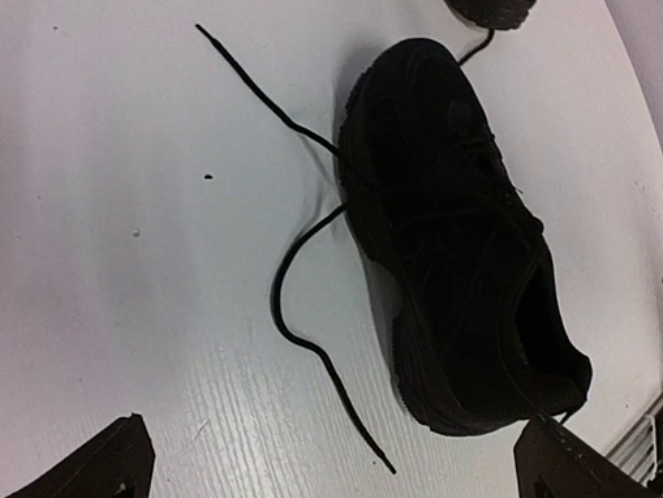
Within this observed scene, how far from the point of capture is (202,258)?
0.26 metres

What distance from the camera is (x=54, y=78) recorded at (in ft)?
0.74

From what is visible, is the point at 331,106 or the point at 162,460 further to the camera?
the point at 331,106

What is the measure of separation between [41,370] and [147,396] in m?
0.06

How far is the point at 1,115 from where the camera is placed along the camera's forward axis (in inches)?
8.20

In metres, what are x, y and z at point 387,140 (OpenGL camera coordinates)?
(0.036, 0.070, -0.277)

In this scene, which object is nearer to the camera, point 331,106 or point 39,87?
point 39,87

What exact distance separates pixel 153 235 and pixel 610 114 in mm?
584

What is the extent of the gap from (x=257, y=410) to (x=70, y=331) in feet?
0.39

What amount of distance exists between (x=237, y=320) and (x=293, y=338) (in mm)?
37

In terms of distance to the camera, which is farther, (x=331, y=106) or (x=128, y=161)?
(x=331, y=106)

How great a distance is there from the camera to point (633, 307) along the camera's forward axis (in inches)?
18.32

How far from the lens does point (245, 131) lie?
0.28 m

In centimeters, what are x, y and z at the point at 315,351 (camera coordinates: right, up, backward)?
(-1.0, -6.5, -27.7)

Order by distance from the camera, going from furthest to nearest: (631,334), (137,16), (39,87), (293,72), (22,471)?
(631,334)
(293,72)
(137,16)
(39,87)
(22,471)

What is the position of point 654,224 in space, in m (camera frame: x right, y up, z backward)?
(0.469, 0.028, -0.526)

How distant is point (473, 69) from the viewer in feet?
1.27

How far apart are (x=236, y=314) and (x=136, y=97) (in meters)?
0.15

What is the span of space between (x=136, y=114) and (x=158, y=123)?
0.61 inches

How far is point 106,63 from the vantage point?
24.2 centimetres

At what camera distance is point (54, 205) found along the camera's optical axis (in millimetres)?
220

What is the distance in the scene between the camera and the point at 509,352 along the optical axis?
0.24 meters

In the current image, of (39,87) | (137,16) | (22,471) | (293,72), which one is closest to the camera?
(22,471)
